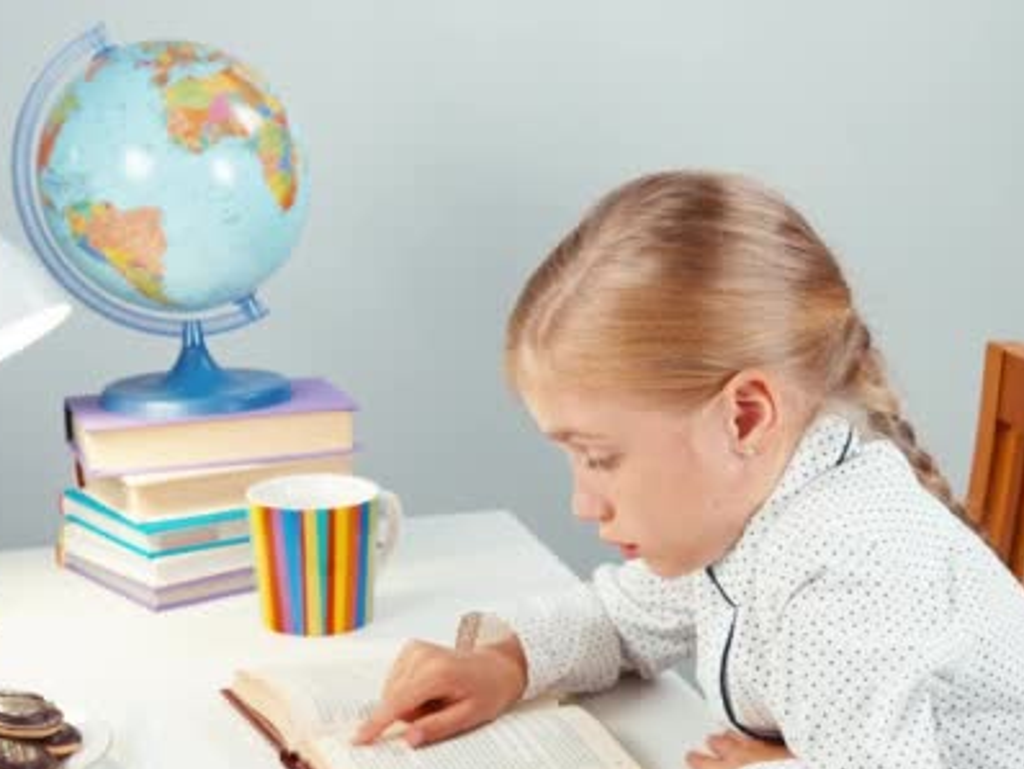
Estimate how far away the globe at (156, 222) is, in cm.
134.5
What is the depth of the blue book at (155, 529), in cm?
133.9
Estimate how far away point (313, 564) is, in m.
1.26
